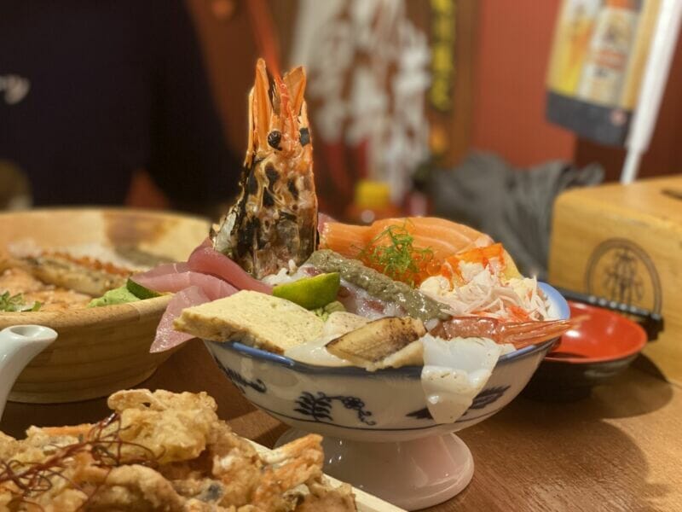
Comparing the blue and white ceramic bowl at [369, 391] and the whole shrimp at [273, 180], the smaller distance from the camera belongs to the blue and white ceramic bowl.
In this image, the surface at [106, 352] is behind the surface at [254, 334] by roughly 4.4 in.
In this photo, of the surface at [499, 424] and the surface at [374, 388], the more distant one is the surface at [499, 424].
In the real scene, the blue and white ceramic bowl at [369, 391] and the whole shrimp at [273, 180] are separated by 5.4 in, point to point.
